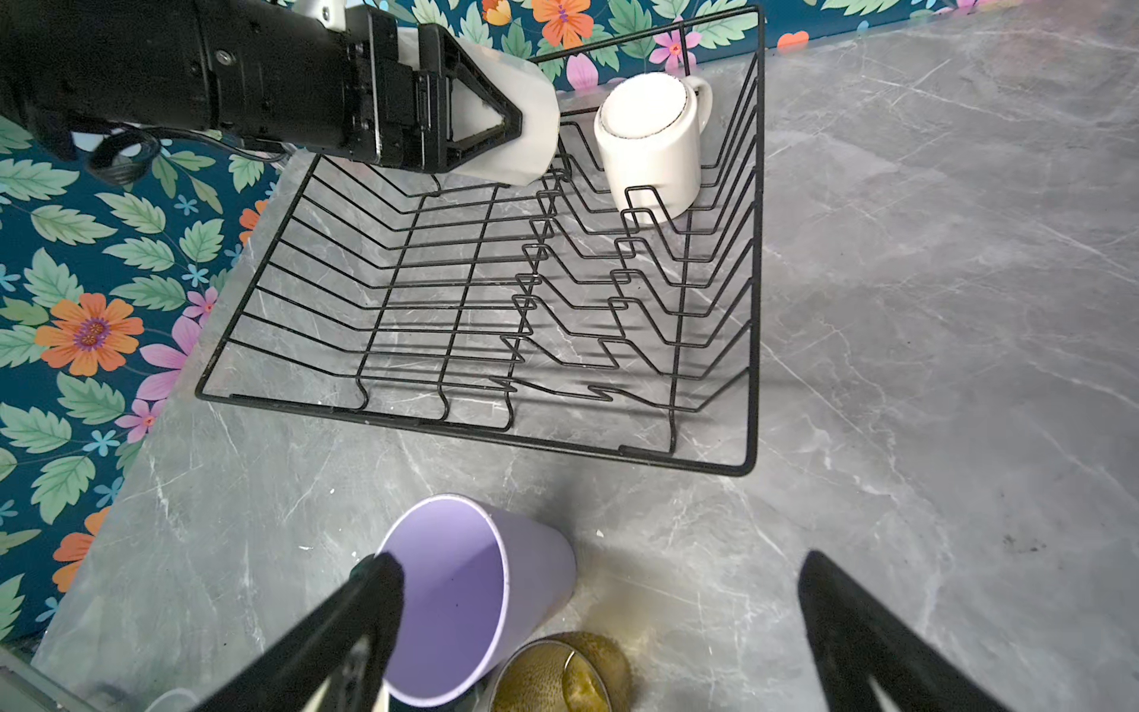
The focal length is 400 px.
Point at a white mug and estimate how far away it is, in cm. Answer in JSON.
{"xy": [650, 120], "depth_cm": 30.4}
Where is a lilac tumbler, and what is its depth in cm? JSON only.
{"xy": [488, 565], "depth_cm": 29.9}
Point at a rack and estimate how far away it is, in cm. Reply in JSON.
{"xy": [448, 305], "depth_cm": 44.8}
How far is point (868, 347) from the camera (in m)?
0.30
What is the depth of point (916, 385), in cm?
27.9
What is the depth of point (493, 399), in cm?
38.7
